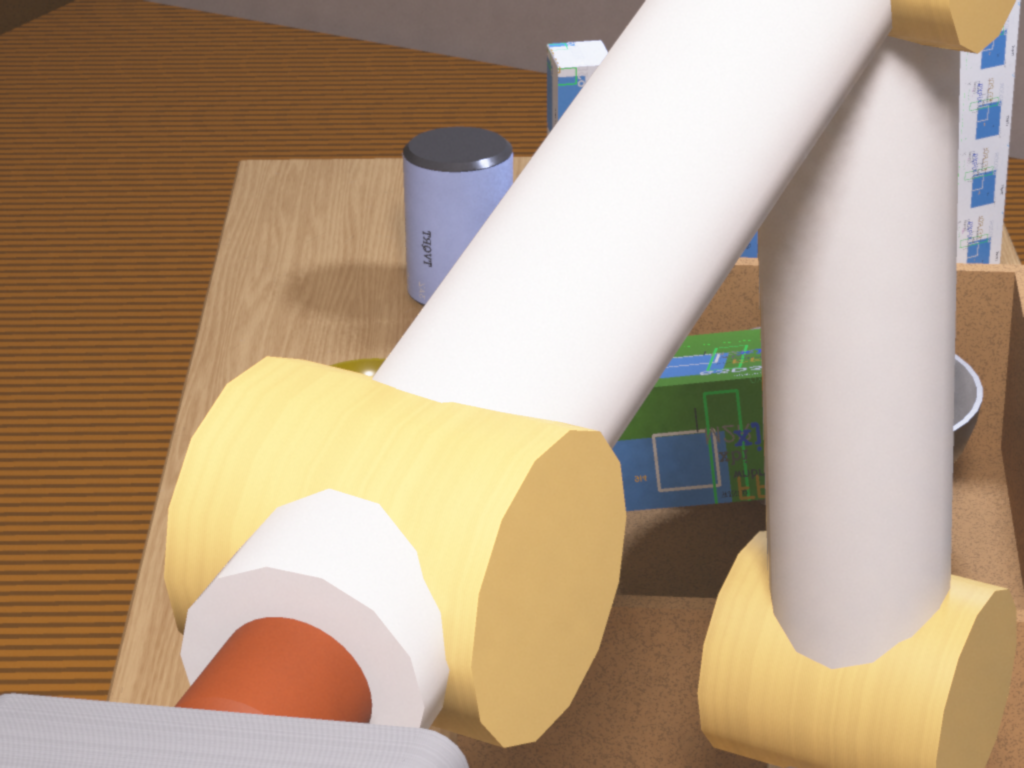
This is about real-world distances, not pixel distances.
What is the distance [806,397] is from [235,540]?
0.29 meters

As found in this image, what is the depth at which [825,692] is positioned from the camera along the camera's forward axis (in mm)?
1023

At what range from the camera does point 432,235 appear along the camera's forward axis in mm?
1756

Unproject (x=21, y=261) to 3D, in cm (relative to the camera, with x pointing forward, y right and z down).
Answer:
(412.3, -77.2, -19.3)

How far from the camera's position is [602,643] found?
122.5 cm

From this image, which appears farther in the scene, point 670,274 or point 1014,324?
point 1014,324

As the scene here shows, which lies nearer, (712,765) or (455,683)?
(455,683)

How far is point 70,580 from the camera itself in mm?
3255

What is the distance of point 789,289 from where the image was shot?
0.94 m

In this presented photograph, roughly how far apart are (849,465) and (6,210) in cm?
349.0

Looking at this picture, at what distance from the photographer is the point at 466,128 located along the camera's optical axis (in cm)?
178.8

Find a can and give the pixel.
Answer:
(449, 198)

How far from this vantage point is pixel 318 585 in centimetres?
68.8

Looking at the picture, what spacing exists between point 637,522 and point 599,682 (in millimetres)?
292

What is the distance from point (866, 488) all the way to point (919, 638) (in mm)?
78

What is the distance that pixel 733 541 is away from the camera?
149.8cm

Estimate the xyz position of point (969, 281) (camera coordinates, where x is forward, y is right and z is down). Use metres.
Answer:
(1.548, 0.270, -0.061)

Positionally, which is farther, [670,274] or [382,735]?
[670,274]
